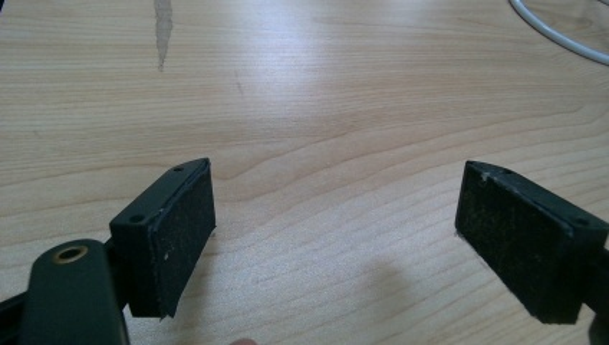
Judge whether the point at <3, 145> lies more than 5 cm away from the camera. Yes
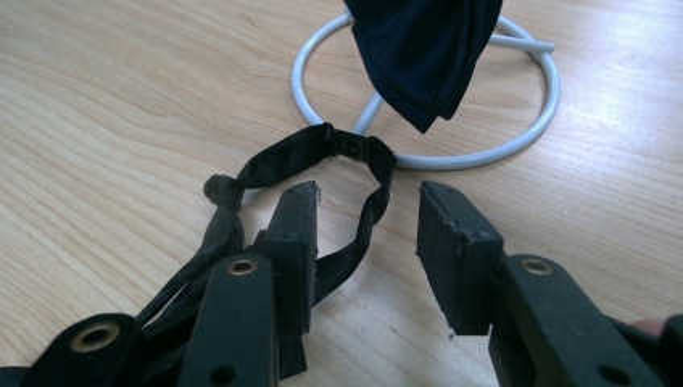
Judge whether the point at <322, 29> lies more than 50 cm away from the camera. No
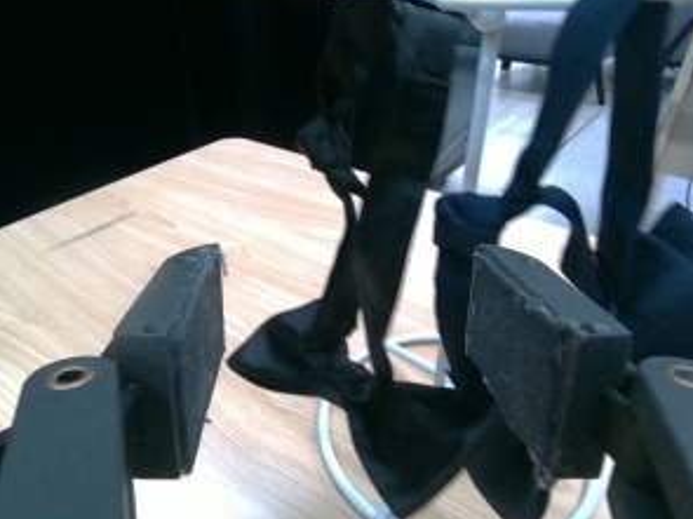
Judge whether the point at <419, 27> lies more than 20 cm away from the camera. No
